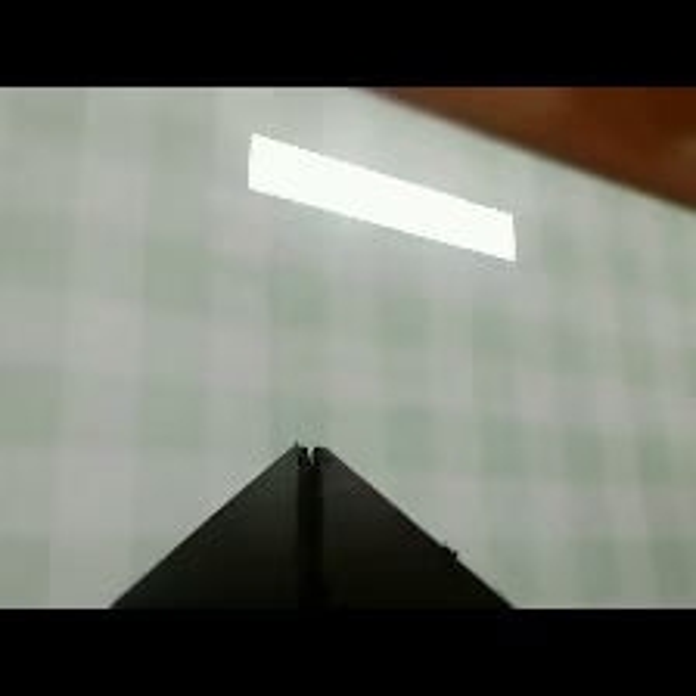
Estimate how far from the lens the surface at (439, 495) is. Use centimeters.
Close to 44.4 centimeters.
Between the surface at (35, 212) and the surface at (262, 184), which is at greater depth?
The surface at (262, 184) sits farther back.
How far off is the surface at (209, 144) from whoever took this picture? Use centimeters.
Roughly 44.0 centimeters.
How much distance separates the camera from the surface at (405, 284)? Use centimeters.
Roughly 48.1 centimeters from the viewpoint.
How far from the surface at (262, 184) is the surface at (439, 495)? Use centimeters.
The distance is about 21.5 centimeters.
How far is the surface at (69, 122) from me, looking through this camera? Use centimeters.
Approximately 40.0 centimeters.
